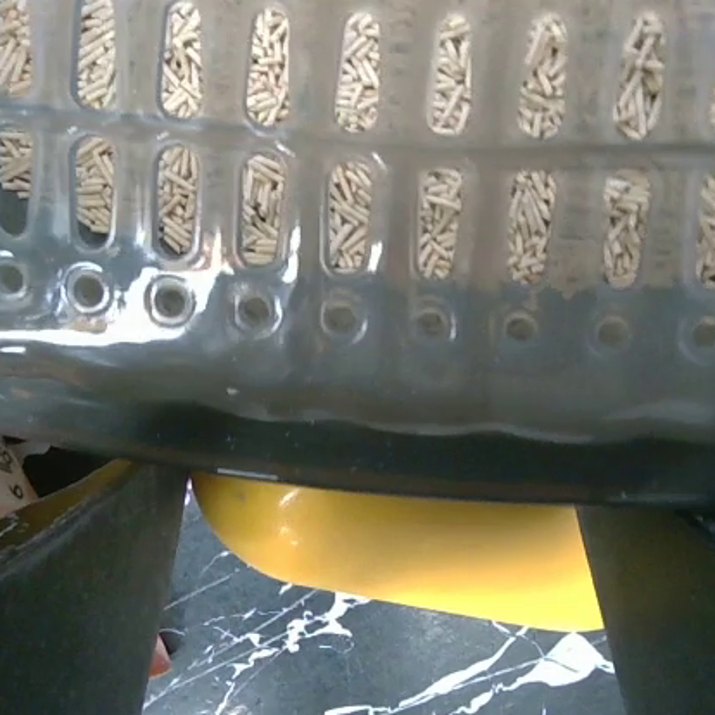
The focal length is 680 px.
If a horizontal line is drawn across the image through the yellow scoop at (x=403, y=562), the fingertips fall above it.
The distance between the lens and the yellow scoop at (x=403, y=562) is 14 centimeters.
